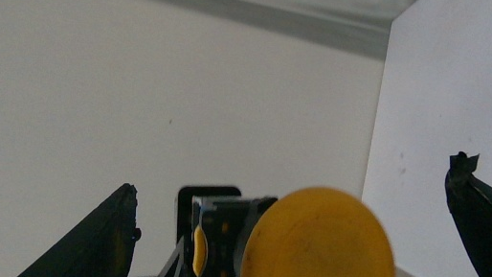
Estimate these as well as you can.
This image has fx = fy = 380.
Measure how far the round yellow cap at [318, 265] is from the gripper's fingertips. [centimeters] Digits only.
2.5
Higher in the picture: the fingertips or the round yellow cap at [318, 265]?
the fingertips
